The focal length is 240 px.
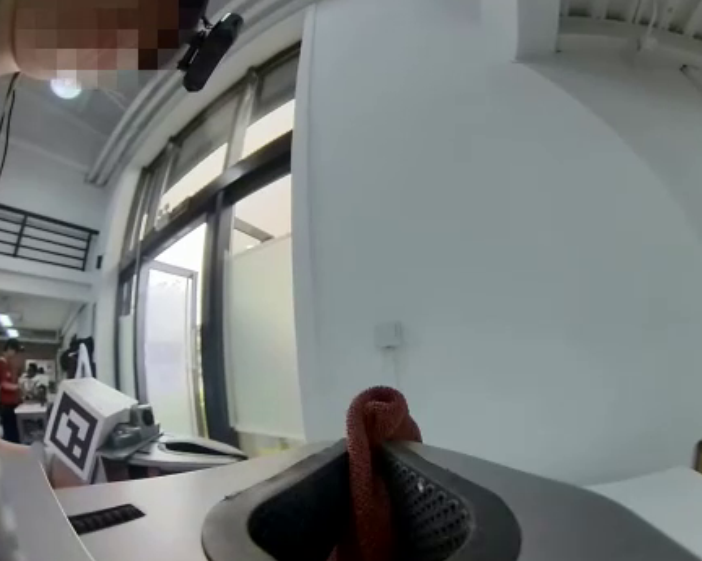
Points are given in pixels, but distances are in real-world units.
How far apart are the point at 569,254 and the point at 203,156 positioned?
3.165m

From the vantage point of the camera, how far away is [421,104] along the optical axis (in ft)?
3.038

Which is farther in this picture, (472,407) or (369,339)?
(369,339)

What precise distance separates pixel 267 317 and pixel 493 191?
51.57 inches

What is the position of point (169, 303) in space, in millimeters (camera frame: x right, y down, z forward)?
(-2137, 202, 2565)

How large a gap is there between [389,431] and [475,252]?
28.95 inches

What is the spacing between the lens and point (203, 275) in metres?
1.672

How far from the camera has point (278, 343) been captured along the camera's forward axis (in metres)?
1.362

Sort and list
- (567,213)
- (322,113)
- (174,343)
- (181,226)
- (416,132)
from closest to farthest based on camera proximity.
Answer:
(567,213), (416,132), (322,113), (181,226), (174,343)

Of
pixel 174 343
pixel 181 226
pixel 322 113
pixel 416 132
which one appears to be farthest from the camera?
pixel 174 343

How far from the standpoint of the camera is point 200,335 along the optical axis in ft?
5.064

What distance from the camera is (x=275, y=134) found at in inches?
76.35

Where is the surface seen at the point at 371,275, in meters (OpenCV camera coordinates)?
(0.070, -0.018, 0.848)

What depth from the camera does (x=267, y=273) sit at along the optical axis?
1.524m

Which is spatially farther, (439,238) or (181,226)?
(181,226)

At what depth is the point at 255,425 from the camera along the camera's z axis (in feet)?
4.299

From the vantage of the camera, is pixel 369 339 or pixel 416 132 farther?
pixel 416 132

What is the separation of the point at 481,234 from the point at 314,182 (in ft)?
2.361

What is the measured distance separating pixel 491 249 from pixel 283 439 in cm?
139.4

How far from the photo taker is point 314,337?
880mm

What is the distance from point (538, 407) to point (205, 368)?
1.806 meters

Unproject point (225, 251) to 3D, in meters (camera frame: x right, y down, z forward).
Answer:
(-0.930, -0.235, 1.749)

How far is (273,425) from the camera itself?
4.096 ft
